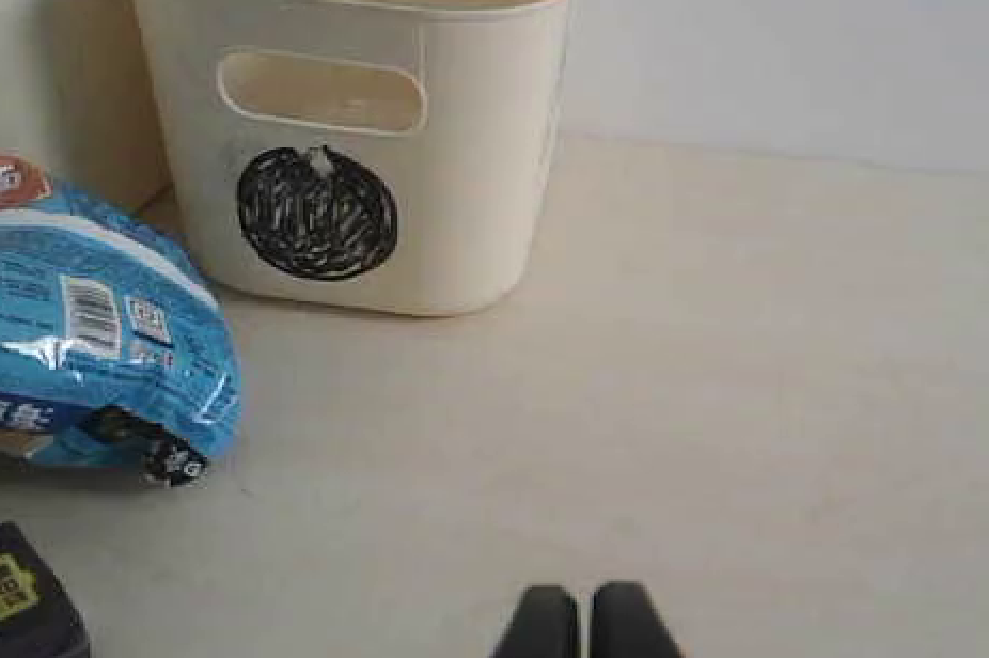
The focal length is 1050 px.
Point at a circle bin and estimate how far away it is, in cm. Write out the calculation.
Pixel: (355, 63)
Endpoints: (161, 112), (556, 112)
Apparent span = 556 - 161 = 395 px
True span ≈ 16.3 cm
Distance = focal length · true span / apparent span = 1050 · 16.3 / 395 = 43.3 cm
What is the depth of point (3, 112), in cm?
42.2
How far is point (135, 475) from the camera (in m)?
0.38
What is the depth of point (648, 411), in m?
0.44
